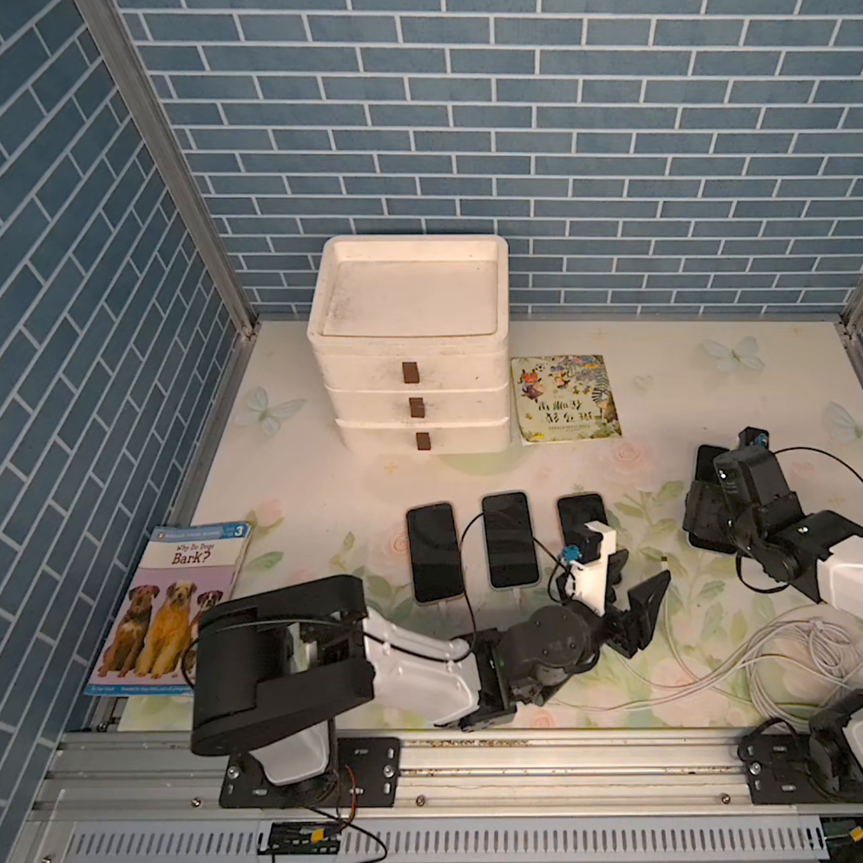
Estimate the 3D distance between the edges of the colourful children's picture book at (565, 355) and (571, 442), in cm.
17.6
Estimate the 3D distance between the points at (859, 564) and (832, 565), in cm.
2.3
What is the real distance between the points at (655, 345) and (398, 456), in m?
0.51
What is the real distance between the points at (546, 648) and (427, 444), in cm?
47.7
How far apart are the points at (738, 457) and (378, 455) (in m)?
0.57
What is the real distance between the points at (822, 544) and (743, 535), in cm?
11.1
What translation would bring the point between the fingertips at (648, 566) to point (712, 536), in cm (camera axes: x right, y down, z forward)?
8.6, -2.6, 3.4
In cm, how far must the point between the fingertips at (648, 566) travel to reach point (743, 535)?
12.1
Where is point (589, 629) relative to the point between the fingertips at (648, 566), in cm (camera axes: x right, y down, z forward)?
-7.8, 4.1, -8.5
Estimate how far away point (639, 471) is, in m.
1.02
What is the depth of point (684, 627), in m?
0.86
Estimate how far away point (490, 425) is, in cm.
98.0
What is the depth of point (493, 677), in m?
0.65
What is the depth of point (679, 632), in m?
0.86
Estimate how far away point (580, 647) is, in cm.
59.1
